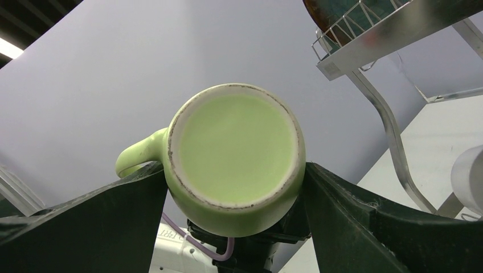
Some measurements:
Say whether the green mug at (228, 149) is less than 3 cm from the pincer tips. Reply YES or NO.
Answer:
NO
